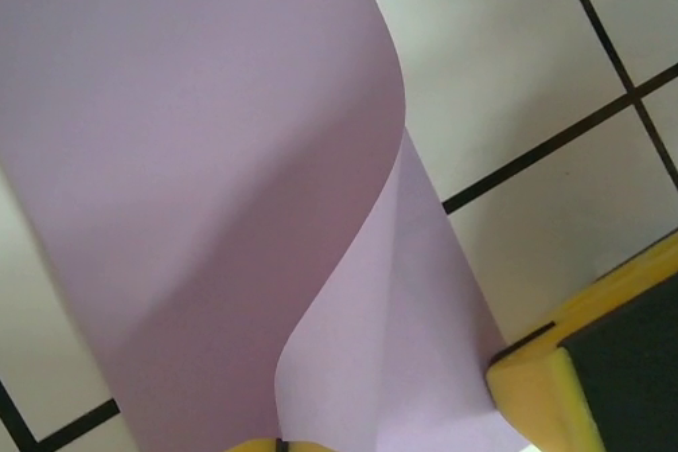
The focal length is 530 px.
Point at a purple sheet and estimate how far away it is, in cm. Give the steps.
Location: (189, 110)
Edges: (56, 276), (402, 121)
Apparent span = sqrt((402 - 56)^2 + (276 - 121)^2) = 379 px
Physical span: about 9.8 cm
Depth = focal length * physical span / apparent span = 530 * 9.8 / 379 = 13.7 cm
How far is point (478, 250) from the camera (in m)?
0.149
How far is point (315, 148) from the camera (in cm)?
14.0
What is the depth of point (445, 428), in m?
0.142
